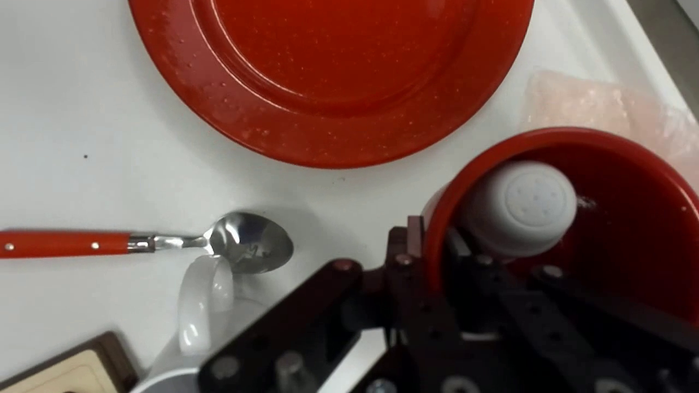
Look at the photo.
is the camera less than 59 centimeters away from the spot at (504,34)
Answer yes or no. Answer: yes
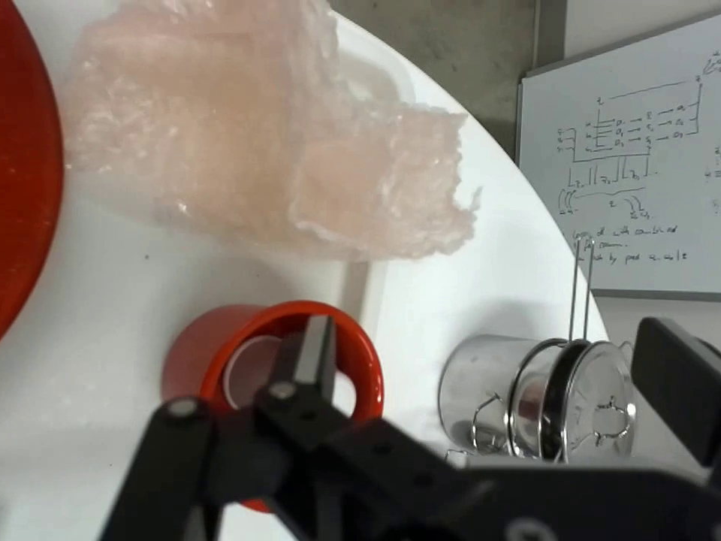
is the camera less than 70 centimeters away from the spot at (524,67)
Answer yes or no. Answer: no
